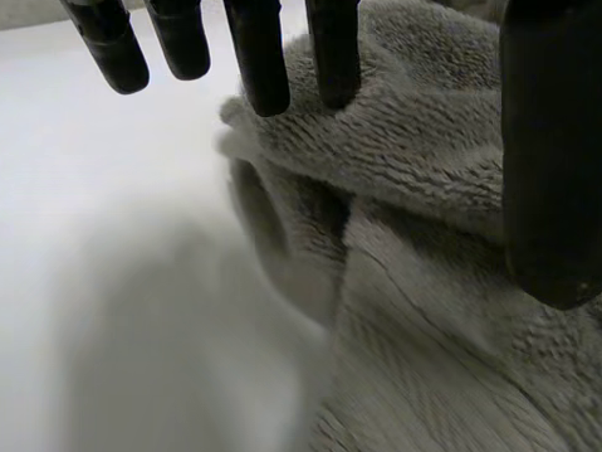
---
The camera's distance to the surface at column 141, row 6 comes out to 681 mm.
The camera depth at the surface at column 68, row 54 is 522 mm.
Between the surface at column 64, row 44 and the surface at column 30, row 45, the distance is 37 mm.
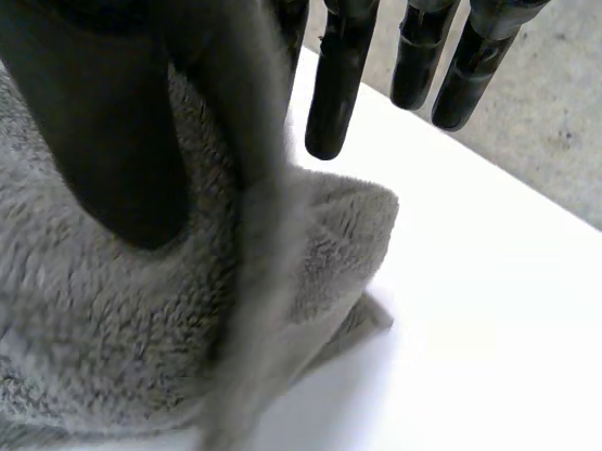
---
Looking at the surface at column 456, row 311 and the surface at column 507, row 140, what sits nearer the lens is the surface at column 456, row 311.
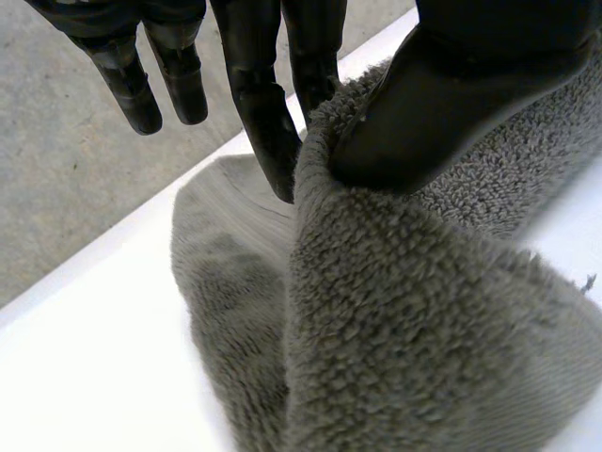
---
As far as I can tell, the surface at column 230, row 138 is 653 mm from the camera.
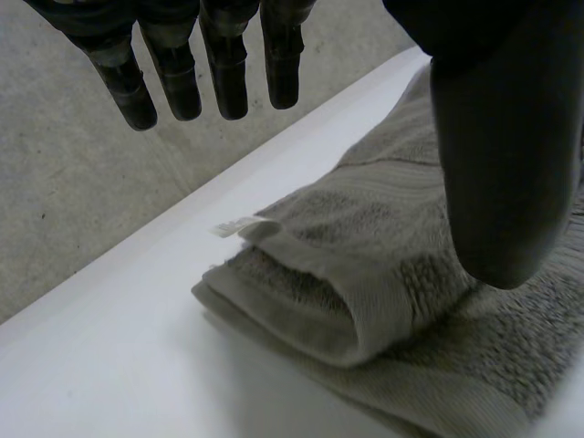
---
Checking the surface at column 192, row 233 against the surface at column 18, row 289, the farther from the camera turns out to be the surface at column 18, row 289.
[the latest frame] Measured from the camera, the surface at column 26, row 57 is 515 mm away.
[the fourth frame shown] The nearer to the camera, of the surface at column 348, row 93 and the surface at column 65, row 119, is the surface at column 65, row 119.
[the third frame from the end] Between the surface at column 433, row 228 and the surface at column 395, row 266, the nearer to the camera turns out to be the surface at column 395, row 266.
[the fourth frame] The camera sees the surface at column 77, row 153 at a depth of 561 mm.
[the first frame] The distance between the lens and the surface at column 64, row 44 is 554 mm.
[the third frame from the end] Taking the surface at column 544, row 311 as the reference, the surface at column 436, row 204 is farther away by 75 mm.
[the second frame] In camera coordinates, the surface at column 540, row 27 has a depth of 526 mm.
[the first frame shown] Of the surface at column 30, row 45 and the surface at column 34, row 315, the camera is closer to the surface at column 34, row 315.
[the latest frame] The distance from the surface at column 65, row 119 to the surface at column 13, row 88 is 72 mm.
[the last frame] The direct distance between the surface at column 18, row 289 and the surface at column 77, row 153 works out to 225 mm.
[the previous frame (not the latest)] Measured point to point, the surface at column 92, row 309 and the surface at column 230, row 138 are 398 mm apart.
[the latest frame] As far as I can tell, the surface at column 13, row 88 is 511 mm from the camera.
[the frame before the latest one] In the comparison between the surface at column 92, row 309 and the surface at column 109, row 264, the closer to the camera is the surface at column 92, row 309.
